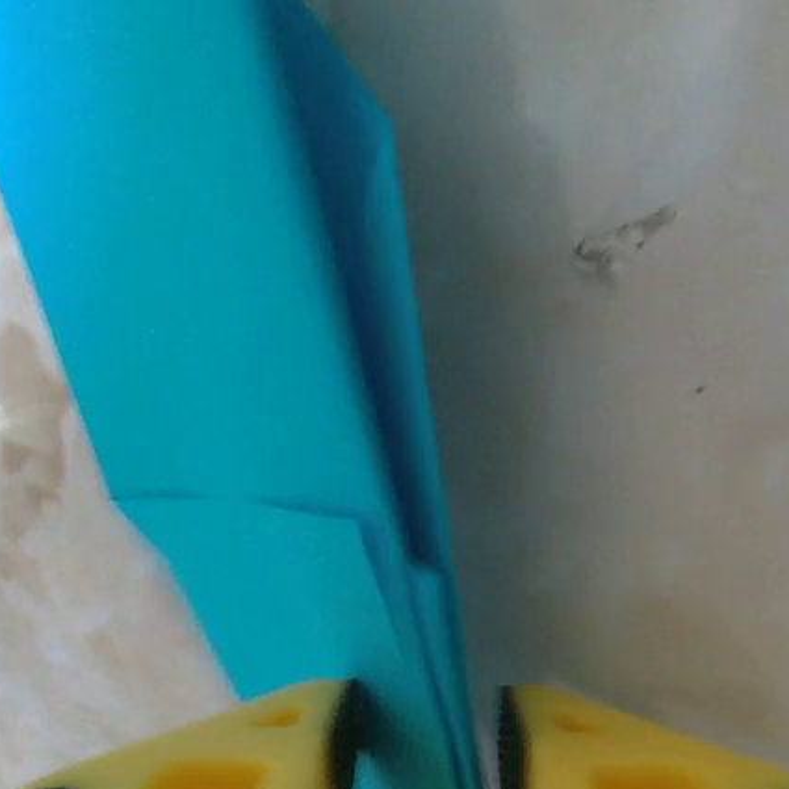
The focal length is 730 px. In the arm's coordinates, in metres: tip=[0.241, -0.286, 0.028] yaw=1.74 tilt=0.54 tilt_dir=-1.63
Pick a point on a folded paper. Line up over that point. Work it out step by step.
Folded paper: at (214, 335)
Spot straight below the gripper: (430, 718)
Offset right in the picture ≈ -0.043 m
Offset up in the picture ≈ 0.044 m
Picture right, in the arm's axes = (cos(yaw), sin(yaw)) = (cos(1.74), sin(1.74)) = (-0.168, 0.986)
Picture up, in the arm's axes = (-sin(yaw), cos(yaw)) = (-0.986, -0.168)
Move = offset right · picture right + offset up · picture up = -0.043 · (-0.168, 0.986) + 0.044 · (-0.986, -0.168) = (-0.036, -0.050) m
Goal = tip + move = (0.241, -0.286) + (-0.036, -0.050) = (0.205, -0.336) m
Distance to move = √((-0.036)² + (-0.050)²) = 0.062 m
Lined up before moving (within 0.02 m)? 0.062 ≥ 0.02, so no
